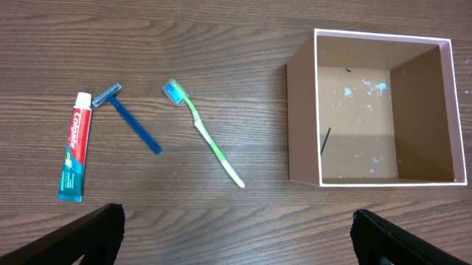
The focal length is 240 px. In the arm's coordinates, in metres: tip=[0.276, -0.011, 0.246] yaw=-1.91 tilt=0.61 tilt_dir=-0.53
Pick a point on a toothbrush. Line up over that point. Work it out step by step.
Toothbrush: pixel (174, 90)
Going straight down, the gripper lands at: (212, 180)
Gap right in the picture ≈ -0.059 m
Gap up in the picture ≈ 0.127 m
Picture right, in the arm's axes = (cos(yaw), sin(yaw)) = (cos(-1.91), sin(-1.91)) = (-0.333, -0.943)
Picture up, in the arm's axes = (-sin(yaw), cos(yaw)) = (0.943, -0.333)
Move = gap right × picture right + gap up × picture up = -0.059 × (-0.333, -0.943) + 0.127 × (0.943, -0.333) = (0.139, 0.013) m
Target = tip + move = (0.276, -0.011) + (0.139, 0.013) = (0.415, 0.002) m
Distance to move = √(0.139² + 0.013²) = 0.140 m
Lined up to begin with (within 0.02 m)? 0.140 ≥ 0.02, so no
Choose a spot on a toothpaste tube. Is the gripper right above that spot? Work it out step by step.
Toothpaste tube: pixel (69, 193)
Going straight down, the gripper lands at: (212, 180)
Gap right in the picture ≈ -0.188 m
Gap up in the picture ≈ -0.018 m
Picture right, in the arm's axes = (cos(yaw), sin(yaw)) = (cos(-1.91), sin(-1.91)) = (-0.333, -0.943)
Picture up, in the arm's axes = (-sin(yaw), cos(yaw)) = (0.943, -0.333)
Move = gap right × picture right + gap up × picture up = -0.188 × (-0.333, -0.943) + (-0.018) × (0.943, -0.333) = (0.046, 0.183) m
Target = tip + move = (0.276, -0.011) + (0.046, 0.183) = (0.322, 0.172) m
Distance to move = √(0.046² + 0.183²) = 0.189 m
Lined up (within 0.02 m)? 0.189 ≥ 0.02, so no
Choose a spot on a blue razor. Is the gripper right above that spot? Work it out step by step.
Blue razor: pixel (107, 96)
Going straight down, the gripper lands at: (212, 180)
Gap right in the picture ≈ -0.148 m
Gap up in the picture ≈ 0.114 m
Picture right, in the arm's axes = (cos(yaw), sin(yaw)) = (cos(-1.91), sin(-1.91)) = (-0.333, -0.943)
Picture up, in the arm's axes = (-sin(yaw), cos(yaw)) = (0.943, -0.333)
Move = gap right × picture right + gap up × picture up = -0.148 × (-0.333, -0.943) + 0.114 × (0.943, -0.333) = (0.157, 0.102) m
Target = tip + move = (0.276, -0.011) + (0.157, 0.102) = (0.433, 0.091) m
Distance to move = √(0.157² + 0.102²) = 0.187 m
Lined up (within 0.02 m)? 0.187 ≥ 0.02, so no
